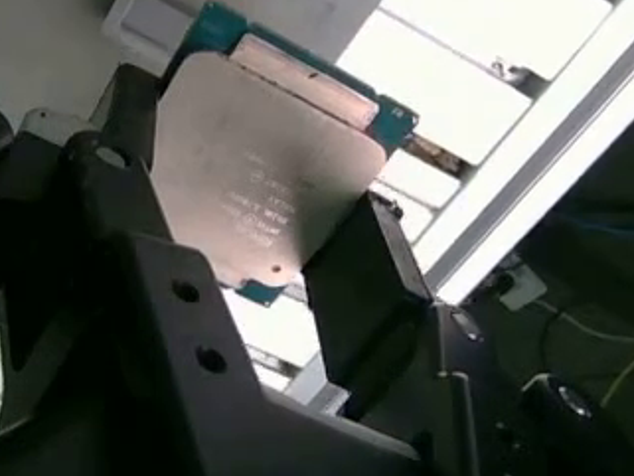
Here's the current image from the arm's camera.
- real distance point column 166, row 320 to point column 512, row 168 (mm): 245
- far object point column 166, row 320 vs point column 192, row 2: point column 192, row 2
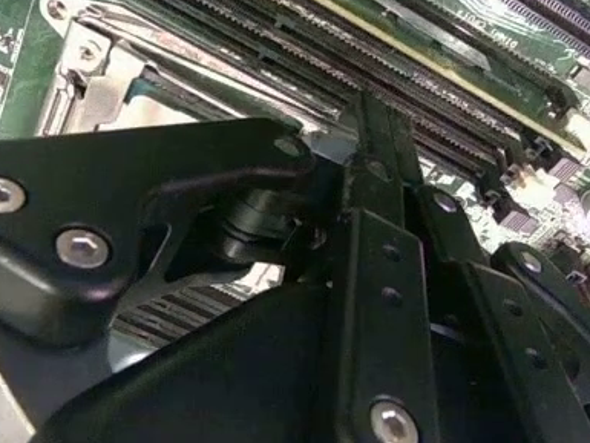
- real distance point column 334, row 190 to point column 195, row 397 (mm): 61
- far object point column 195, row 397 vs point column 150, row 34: point column 150, row 34
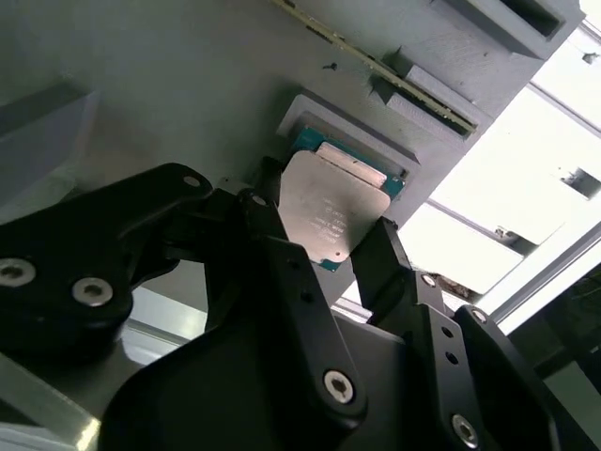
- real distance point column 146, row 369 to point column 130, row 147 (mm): 121
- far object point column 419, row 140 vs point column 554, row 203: point column 554, row 203
